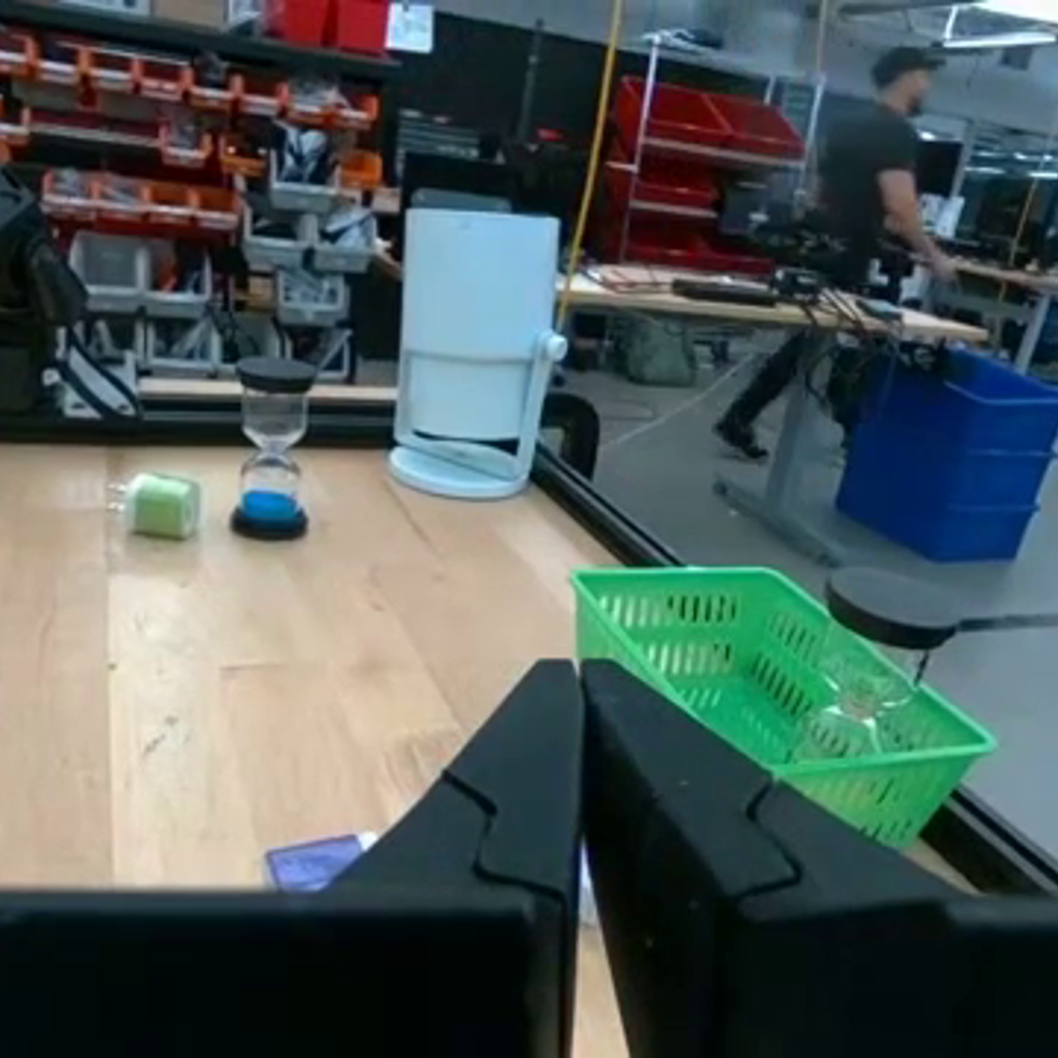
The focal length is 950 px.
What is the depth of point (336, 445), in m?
0.735
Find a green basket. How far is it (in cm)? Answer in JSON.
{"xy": [786, 674], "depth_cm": 44.0}
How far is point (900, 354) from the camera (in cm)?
285.9
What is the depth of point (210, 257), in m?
2.214
